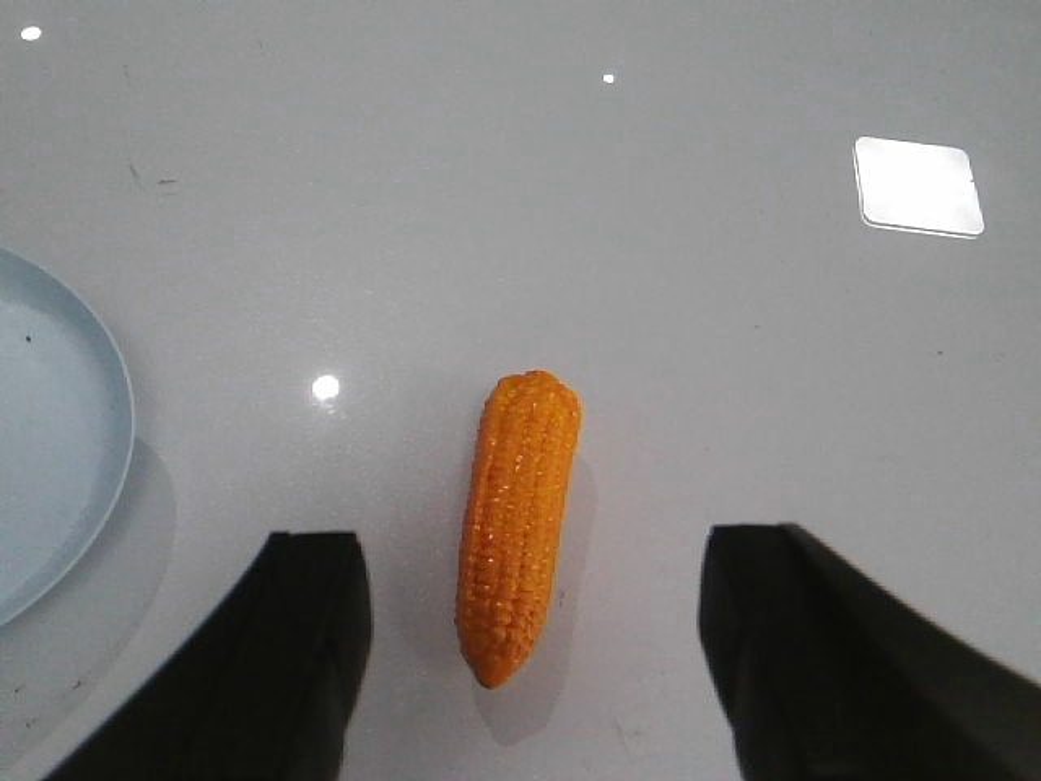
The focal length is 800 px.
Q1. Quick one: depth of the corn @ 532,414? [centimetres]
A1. ~35.6 centimetres

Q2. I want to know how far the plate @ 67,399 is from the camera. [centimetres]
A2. ~39.6 centimetres

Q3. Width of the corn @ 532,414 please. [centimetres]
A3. ~3.9 centimetres

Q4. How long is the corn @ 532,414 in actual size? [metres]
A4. ~0.137 metres

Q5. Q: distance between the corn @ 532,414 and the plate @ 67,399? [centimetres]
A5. ~23.0 centimetres

